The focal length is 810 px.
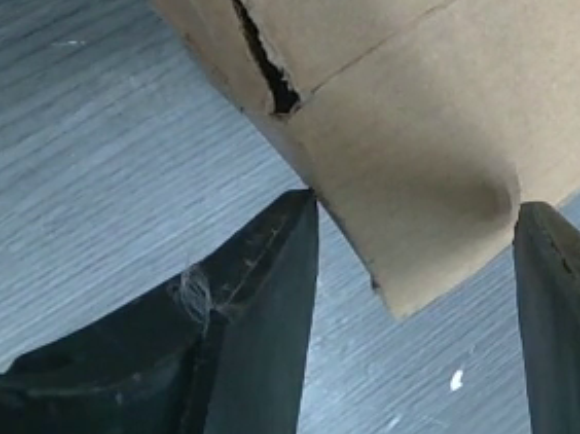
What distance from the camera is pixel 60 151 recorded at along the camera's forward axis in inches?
6.95

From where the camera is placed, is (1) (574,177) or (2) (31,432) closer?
(2) (31,432)

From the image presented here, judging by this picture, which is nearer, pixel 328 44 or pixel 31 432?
pixel 31 432

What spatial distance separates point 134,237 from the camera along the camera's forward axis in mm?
196

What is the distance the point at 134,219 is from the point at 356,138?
0.081 m

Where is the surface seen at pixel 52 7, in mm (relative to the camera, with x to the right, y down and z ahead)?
(-45, -41, 159)

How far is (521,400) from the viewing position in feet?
1.025

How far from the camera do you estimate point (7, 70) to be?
6.41 inches

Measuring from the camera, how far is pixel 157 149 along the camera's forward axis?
0.186m

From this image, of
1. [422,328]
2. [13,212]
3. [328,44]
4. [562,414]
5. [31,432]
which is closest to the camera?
[31,432]

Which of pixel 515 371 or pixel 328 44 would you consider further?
pixel 515 371

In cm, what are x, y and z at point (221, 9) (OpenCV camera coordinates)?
(-1.0, -2.9, 11.3)

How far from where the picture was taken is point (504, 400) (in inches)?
12.05

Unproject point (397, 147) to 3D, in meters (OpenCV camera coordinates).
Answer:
(0.018, -0.011, 0.131)

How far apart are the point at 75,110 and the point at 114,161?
0.015 metres

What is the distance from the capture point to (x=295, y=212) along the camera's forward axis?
13.4 centimetres

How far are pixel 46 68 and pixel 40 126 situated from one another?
0.013m

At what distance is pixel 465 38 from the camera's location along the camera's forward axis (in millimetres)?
125

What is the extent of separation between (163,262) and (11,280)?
33 mm

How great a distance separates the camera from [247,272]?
0.347 ft

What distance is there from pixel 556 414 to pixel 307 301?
5.2 centimetres

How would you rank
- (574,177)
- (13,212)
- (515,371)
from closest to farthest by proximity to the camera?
1. (574,177)
2. (13,212)
3. (515,371)

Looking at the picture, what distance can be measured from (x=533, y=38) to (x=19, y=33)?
0.097m
